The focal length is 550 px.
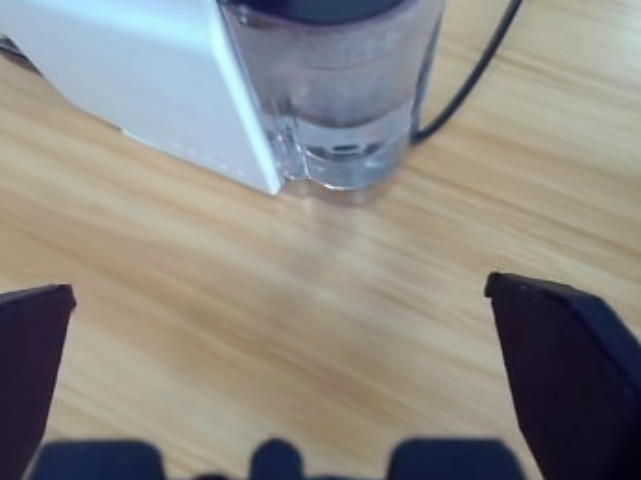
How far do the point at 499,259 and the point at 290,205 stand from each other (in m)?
0.134

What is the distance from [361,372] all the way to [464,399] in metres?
0.061

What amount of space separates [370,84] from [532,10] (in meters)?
0.212

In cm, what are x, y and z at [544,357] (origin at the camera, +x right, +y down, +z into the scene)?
(4.0, 2.1, 10.0)

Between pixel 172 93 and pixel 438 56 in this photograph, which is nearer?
pixel 172 93

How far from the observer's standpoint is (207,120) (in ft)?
0.987

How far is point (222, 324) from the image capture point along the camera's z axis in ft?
1.124

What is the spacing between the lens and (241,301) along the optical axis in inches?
13.65

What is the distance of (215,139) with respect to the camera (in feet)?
1.057

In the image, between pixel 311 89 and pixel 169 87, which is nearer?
pixel 311 89

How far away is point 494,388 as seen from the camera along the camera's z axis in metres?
0.316

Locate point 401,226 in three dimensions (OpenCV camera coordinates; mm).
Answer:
(51, -8, 354)

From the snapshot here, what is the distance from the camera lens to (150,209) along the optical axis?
0.374 metres

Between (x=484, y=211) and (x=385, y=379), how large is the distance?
0.121 meters

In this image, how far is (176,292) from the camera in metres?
0.352

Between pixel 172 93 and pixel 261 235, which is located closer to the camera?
pixel 172 93

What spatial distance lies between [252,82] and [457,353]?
19.0 centimetres

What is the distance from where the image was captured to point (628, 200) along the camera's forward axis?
13.64 inches

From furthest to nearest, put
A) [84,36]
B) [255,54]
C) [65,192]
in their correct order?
1. [65,192]
2. [84,36]
3. [255,54]

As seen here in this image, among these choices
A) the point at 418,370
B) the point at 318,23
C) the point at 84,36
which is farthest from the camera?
the point at 418,370

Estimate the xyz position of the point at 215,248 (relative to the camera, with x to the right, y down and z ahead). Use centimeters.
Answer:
(-6.9, 0.5, 36.0)

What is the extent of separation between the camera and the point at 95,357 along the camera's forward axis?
1.125 feet

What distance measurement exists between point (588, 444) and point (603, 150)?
315mm
